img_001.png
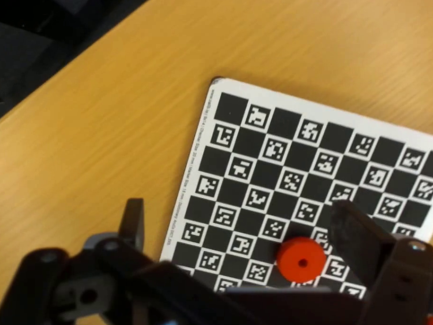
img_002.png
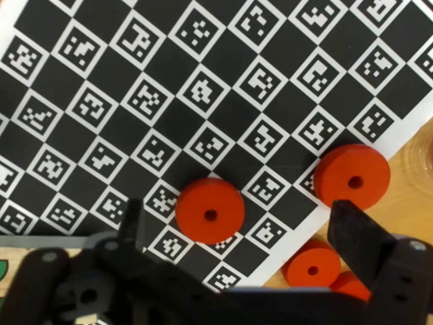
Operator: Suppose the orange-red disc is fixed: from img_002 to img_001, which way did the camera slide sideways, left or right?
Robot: left
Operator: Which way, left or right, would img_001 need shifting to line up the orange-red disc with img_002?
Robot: left
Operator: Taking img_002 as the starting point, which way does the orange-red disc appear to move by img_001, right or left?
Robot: right
